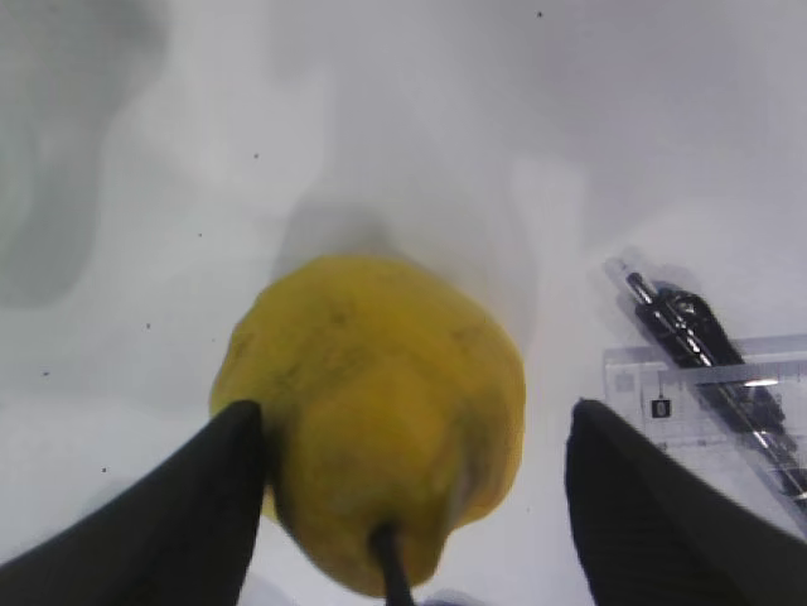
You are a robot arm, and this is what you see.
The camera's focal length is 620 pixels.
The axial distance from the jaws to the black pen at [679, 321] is 5 cm.
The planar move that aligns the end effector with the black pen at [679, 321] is 7 cm to the right and 0 cm up.
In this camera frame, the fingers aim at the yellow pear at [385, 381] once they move up.
